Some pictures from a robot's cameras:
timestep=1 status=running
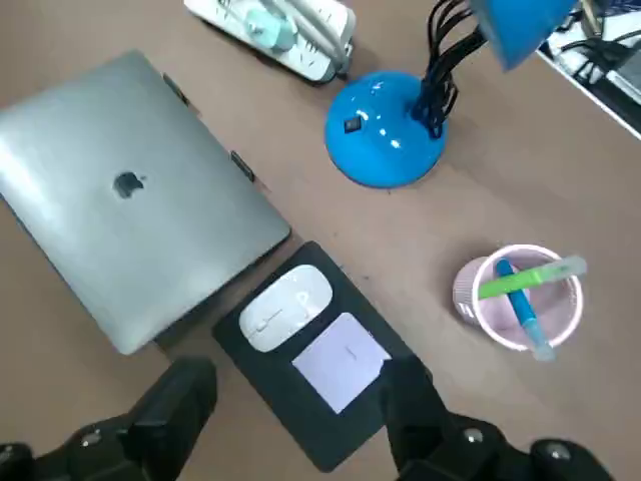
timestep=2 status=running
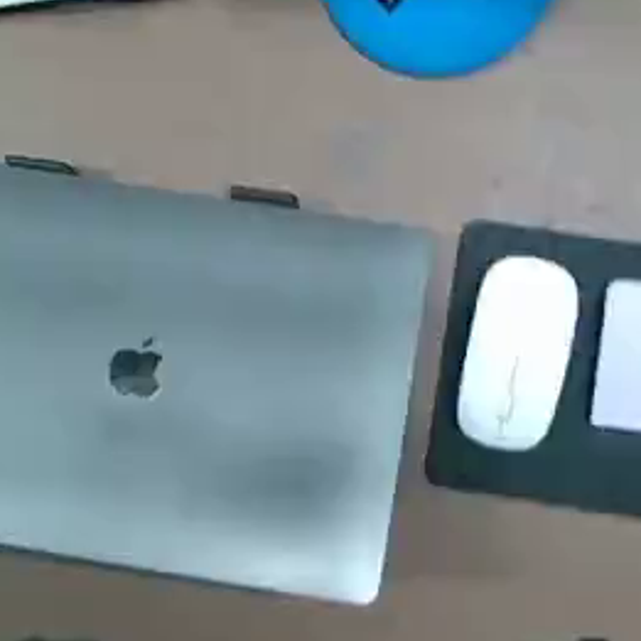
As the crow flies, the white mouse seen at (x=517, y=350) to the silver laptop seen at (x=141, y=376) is 0.212 m.
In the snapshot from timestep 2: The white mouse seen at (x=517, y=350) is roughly 0.057 m across.
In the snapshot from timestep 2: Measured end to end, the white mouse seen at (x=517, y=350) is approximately 0.114 m.
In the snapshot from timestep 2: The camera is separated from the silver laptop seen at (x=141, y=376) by 0.527 m.
